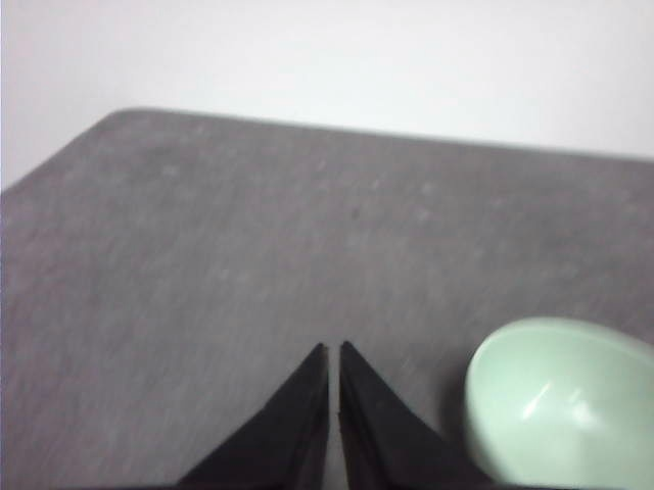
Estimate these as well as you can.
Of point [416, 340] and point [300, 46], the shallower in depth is point [416, 340].
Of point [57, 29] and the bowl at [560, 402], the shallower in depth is the bowl at [560, 402].
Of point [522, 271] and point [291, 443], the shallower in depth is point [291, 443].
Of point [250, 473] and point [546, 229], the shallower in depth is point [250, 473].
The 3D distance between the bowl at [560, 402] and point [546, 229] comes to 9.4 inches.
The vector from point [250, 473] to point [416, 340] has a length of 10.1 inches.
